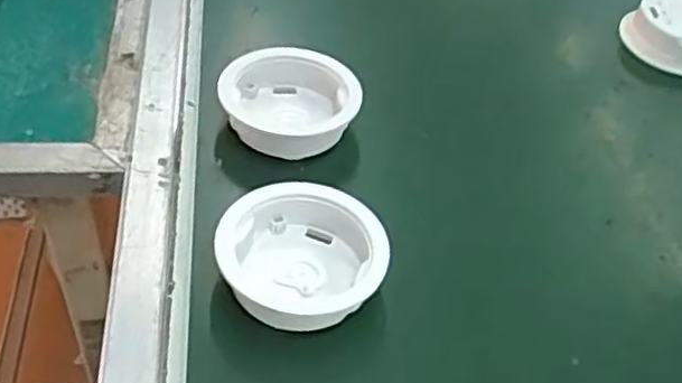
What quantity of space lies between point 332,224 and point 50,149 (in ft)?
0.509

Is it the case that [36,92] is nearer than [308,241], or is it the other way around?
[308,241]

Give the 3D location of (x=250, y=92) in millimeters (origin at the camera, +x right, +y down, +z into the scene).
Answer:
(-50, -55, 415)

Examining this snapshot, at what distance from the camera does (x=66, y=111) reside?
0.419 meters

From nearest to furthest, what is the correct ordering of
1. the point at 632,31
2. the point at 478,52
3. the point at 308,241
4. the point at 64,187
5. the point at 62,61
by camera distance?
the point at 308,241 → the point at 64,187 → the point at 62,61 → the point at 632,31 → the point at 478,52

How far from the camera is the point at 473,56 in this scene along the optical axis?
25.82 inches

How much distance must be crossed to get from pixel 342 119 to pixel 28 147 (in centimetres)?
16.2

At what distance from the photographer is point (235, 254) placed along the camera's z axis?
0.324 meters

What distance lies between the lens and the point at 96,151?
39.4 cm

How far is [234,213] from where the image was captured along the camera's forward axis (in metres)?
0.332

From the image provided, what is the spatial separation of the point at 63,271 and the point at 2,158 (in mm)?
116

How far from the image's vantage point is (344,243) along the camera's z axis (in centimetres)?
35.5

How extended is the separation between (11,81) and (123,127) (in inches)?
3.04

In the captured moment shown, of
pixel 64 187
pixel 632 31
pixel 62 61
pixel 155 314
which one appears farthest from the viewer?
pixel 632 31

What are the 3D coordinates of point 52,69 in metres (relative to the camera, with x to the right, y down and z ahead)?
(-0.167, -0.070, 0.439)

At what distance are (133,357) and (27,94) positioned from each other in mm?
202

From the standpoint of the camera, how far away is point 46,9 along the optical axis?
1.577 ft

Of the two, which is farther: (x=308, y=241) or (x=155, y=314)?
(x=308, y=241)

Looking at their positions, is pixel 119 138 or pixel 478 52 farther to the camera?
pixel 478 52

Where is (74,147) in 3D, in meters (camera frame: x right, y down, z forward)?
(-0.139, -0.023, 0.394)

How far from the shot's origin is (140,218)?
340 millimetres

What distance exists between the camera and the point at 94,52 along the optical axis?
1.482 feet

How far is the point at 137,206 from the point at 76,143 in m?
0.075
